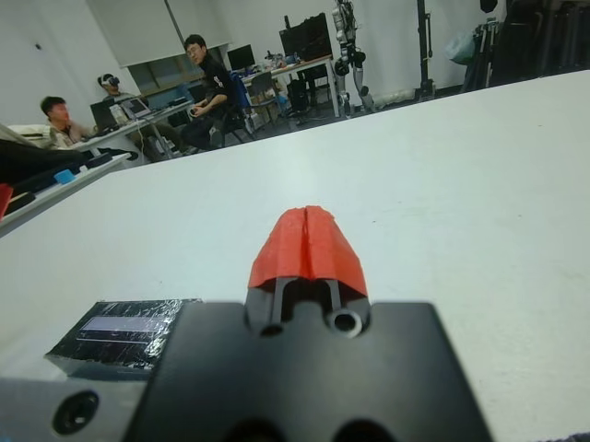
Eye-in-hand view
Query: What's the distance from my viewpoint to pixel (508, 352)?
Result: 142 mm
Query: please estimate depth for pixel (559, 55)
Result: 1546 mm
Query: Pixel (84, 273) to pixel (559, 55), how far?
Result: 2415 mm
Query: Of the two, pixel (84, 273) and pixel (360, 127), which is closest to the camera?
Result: Pixel (84, 273)
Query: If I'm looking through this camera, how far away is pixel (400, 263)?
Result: 214 mm
